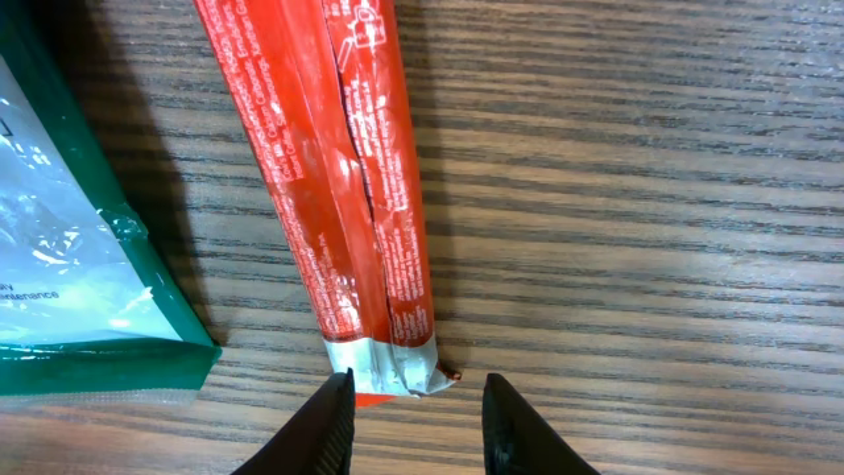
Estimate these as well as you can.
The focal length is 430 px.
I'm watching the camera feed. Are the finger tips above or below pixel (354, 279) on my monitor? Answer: Below.
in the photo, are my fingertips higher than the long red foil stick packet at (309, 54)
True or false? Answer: False.
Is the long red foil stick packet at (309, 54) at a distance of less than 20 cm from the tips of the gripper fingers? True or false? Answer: True.
